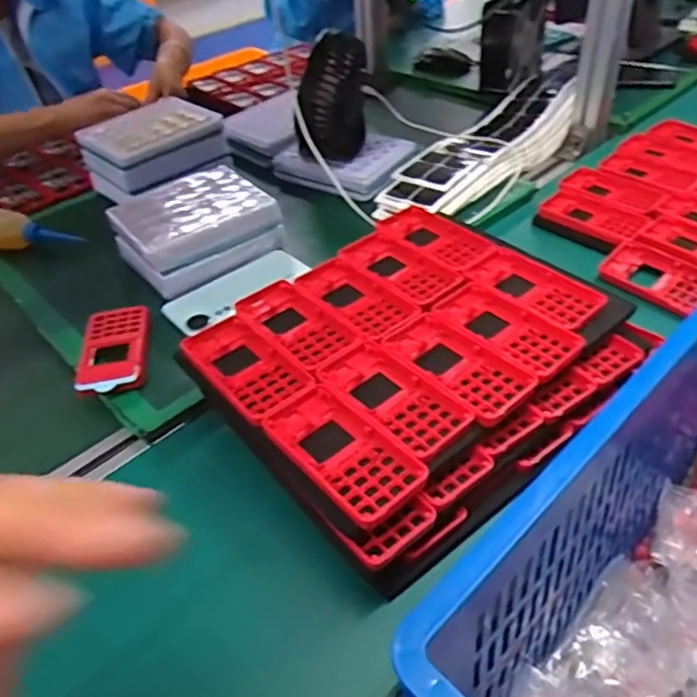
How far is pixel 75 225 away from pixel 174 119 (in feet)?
0.82

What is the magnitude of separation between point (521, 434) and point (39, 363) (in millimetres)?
589

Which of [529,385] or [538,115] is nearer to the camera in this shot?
[529,385]

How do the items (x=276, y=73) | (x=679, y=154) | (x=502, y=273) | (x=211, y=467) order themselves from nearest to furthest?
(x=211, y=467) → (x=502, y=273) → (x=679, y=154) → (x=276, y=73)

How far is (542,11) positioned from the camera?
1.04m

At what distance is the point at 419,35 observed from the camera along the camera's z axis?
150.6cm

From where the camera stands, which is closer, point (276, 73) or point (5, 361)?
point (5, 361)

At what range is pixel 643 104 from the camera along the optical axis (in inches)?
40.21

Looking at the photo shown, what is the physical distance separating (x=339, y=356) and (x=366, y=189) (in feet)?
1.21

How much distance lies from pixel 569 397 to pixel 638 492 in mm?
168

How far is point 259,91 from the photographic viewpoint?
1163 mm

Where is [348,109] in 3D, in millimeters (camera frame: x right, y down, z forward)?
(1, -332, 861)

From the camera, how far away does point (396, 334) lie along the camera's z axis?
0.55m

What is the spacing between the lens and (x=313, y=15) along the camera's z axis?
1489mm

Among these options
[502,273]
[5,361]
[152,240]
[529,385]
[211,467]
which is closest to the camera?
[529,385]

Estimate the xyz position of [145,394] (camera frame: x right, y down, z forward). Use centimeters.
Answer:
(-19.5, 4.4, 59.6)

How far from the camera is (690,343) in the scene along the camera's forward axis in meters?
0.53

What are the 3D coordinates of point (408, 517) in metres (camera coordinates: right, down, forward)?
(0.043, 0.123, 0.448)

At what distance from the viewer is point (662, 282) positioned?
26.62 inches

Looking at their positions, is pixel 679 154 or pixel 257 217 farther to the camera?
pixel 679 154

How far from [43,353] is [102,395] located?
0.22 metres

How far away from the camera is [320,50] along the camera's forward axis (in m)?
0.79

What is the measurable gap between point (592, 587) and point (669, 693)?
11.5 centimetres
